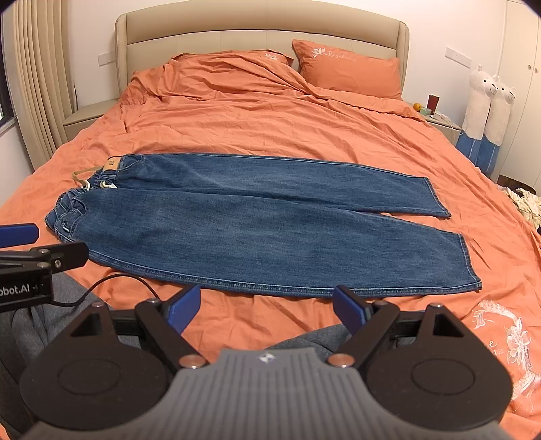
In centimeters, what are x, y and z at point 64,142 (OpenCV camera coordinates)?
(-143.0, -59.8, 125.8)

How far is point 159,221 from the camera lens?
1.485 feet

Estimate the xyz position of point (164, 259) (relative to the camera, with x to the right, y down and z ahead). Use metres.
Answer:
(-0.184, 0.057, 0.420)

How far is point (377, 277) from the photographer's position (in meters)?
0.410

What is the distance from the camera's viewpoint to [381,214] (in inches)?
21.42

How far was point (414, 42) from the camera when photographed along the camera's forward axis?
4.246ft

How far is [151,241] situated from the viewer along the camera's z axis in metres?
0.437

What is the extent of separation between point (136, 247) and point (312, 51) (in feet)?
4.705

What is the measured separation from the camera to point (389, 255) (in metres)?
0.452

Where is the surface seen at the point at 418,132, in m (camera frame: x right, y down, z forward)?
(0.708, -0.450, 0.968)

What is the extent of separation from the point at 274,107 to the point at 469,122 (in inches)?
65.50

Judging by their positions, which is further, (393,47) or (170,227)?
(393,47)

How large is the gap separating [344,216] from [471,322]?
0.347 meters

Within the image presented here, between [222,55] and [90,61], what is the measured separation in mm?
1178

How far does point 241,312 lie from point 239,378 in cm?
33.1

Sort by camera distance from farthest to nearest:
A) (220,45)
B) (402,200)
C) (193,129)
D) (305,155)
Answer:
1. (220,45)
2. (193,129)
3. (305,155)
4. (402,200)

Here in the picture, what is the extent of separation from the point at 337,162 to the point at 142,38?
5.208 ft

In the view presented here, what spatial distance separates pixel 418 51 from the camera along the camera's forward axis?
1.335 metres

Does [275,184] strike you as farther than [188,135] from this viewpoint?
No

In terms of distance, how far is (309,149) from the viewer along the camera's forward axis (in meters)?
0.723

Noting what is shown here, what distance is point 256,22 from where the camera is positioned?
1.197 metres

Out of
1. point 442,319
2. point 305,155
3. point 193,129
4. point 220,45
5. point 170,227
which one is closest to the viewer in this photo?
point 442,319
